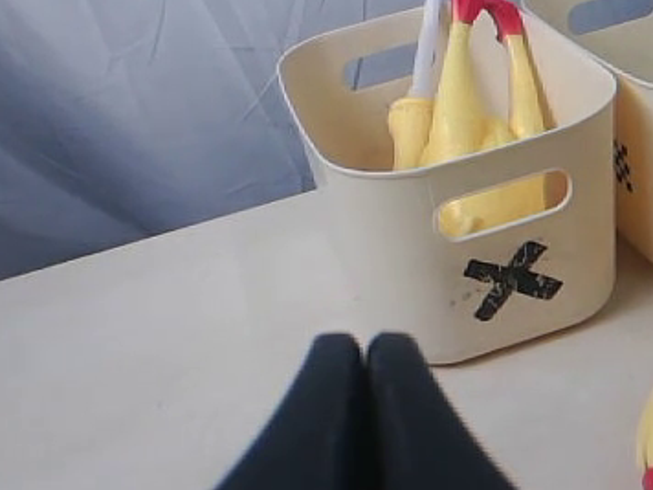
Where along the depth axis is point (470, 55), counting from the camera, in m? It's roughly 0.599m from the lens.
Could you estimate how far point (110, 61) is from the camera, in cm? The depth is 85.8cm.
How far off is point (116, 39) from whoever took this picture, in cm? Estimated at 84.4cm.
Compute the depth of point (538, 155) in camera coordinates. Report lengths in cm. About 47.1cm.
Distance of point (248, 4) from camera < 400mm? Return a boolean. False
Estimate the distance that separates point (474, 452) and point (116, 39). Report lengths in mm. It's about 812mm.
